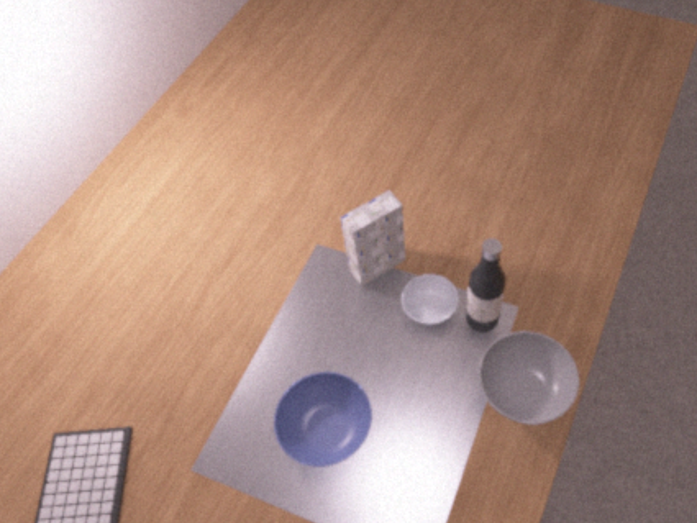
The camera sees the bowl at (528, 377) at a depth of 113 centimetres.
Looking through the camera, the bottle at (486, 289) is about 108 centimetres away.
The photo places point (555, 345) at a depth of 111 centimetres.
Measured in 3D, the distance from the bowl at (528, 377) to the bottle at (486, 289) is 19 centimetres.
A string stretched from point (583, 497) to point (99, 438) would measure 128 centimetres.
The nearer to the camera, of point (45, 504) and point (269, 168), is point (45, 504).
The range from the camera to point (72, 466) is 113 centimetres.
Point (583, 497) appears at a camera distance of 180 centimetres.
